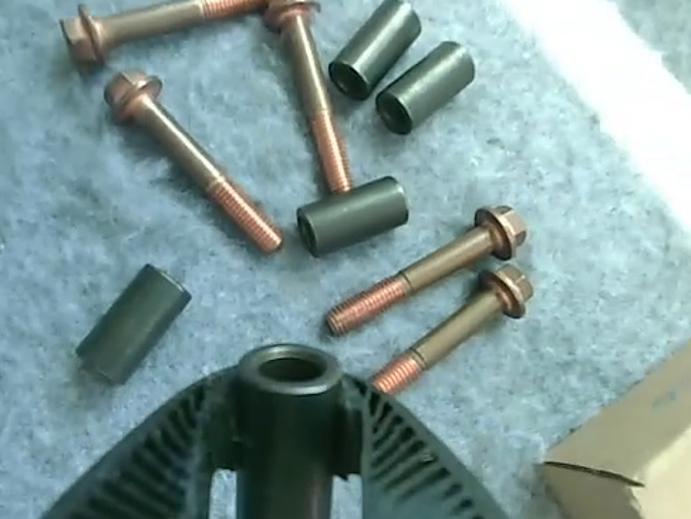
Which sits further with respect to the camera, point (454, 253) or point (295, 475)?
point (454, 253)

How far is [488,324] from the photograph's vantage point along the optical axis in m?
0.23

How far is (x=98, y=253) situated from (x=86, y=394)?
0.04 metres

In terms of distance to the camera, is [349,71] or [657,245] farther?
[657,245]

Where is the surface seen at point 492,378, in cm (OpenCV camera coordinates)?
(5.0, 4.1, 22.2)

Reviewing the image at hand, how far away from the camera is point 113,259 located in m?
0.20

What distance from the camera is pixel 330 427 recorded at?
0.12 m

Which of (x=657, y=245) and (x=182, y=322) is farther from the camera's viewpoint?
(x=657, y=245)

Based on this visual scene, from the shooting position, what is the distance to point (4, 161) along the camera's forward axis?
203mm

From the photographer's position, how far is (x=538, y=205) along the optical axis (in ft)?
0.79

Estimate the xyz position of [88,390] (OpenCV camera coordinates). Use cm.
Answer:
(-7.9, 4.0, 19.3)

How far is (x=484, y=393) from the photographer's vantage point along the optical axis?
0.22 metres

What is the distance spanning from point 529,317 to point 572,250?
0.03m

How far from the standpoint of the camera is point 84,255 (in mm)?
202

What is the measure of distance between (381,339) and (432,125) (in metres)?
0.08

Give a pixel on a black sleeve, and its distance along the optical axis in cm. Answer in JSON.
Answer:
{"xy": [283, 477], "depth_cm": 11.5}

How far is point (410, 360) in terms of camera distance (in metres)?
0.21

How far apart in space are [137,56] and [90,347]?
102mm
